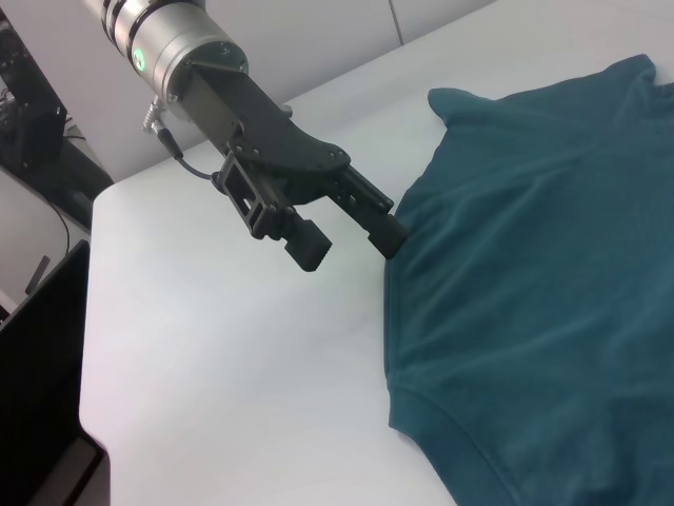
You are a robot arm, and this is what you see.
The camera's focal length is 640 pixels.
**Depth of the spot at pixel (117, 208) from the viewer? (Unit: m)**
Somewhere near 0.70 meters.

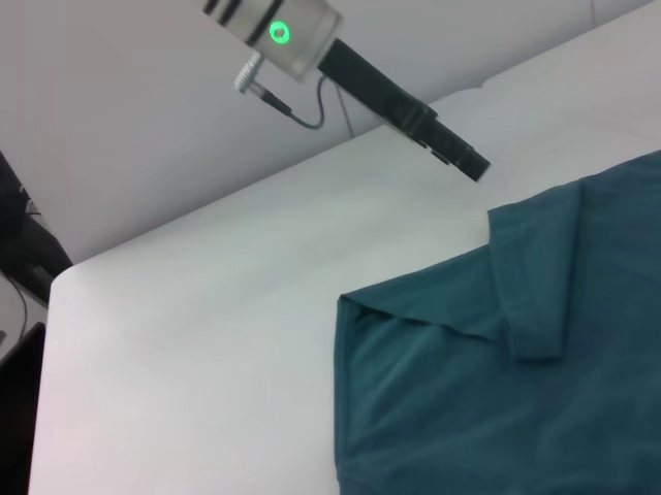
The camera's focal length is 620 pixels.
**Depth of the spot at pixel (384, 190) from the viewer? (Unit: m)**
Somewhere near 0.67 meters.

